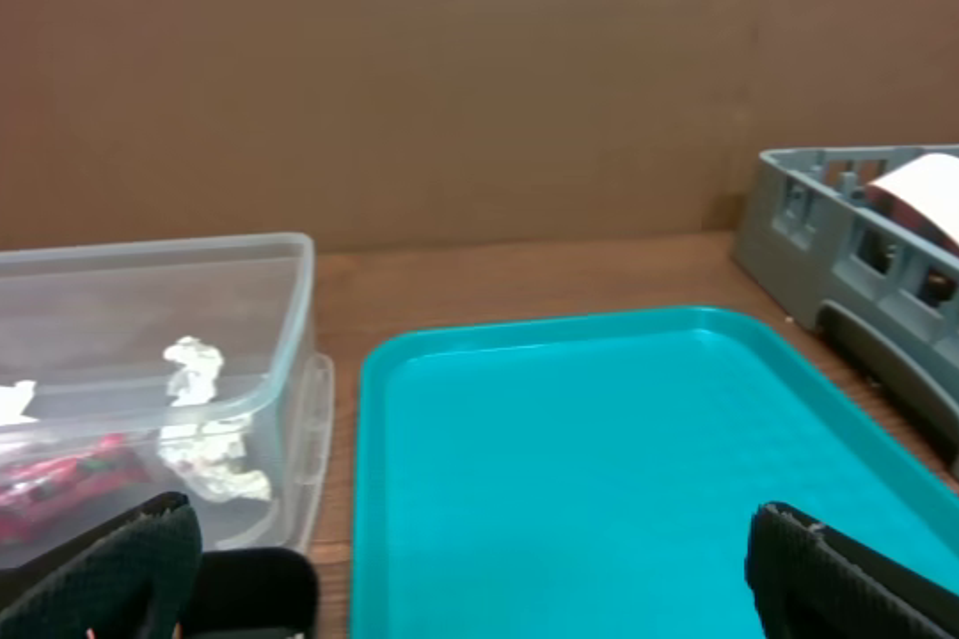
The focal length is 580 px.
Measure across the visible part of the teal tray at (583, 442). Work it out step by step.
Actual size ≈ 30.8 cm
Edge pixels: (357, 473), (929, 473)
Apparent size = 929 - 357 = 572 px
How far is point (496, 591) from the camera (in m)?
0.266
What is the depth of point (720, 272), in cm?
55.5
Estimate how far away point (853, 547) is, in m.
0.075
